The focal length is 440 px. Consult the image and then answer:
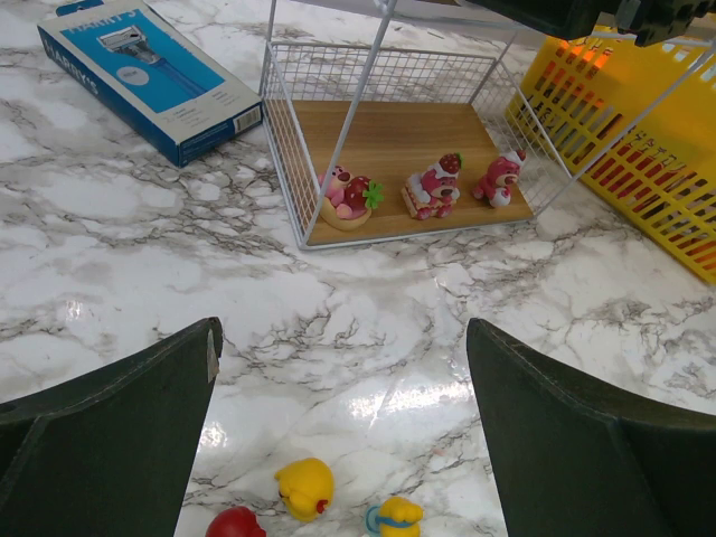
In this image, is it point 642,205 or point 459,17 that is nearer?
point 459,17

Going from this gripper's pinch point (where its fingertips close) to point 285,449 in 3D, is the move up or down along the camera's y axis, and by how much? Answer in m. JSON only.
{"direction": "down", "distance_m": 0.117}

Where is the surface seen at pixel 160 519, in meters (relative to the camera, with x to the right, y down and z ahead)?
(-0.049, 0.060, 0.106)

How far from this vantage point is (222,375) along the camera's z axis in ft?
1.145

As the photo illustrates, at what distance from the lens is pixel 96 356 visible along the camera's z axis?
32.8 centimetres

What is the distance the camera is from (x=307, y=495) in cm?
27.8

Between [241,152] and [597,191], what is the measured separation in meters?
0.479

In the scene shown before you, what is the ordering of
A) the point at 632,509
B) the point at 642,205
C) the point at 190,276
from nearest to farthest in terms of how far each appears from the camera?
1. the point at 632,509
2. the point at 190,276
3. the point at 642,205

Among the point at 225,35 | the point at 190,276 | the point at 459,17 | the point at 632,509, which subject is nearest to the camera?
the point at 632,509

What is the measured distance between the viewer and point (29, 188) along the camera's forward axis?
1.220ft

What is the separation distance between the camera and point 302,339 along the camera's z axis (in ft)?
1.259

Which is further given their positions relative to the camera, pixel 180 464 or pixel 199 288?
pixel 199 288

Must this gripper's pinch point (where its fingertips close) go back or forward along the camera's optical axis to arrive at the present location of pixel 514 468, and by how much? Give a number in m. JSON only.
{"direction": "back", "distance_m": 0.044}

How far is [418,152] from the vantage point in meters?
0.524

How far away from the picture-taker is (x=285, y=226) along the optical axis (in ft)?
1.420

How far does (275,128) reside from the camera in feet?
1.510

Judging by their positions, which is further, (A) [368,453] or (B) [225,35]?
(B) [225,35]

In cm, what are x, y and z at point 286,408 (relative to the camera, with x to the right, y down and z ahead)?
(-6.0, 10.9, 35.2)

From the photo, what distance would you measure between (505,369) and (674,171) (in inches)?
21.84

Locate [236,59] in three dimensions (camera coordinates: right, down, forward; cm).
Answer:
(-14.9, -25.7, 52.2)

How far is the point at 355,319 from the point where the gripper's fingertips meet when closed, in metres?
0.260

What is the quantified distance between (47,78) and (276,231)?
274mm

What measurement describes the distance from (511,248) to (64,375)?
453mm

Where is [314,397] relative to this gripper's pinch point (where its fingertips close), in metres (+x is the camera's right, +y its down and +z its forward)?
(-0.032, 0.084, 0.214)

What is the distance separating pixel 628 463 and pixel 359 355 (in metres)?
0.338

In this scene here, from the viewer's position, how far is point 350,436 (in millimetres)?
357

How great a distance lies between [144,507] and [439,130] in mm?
535
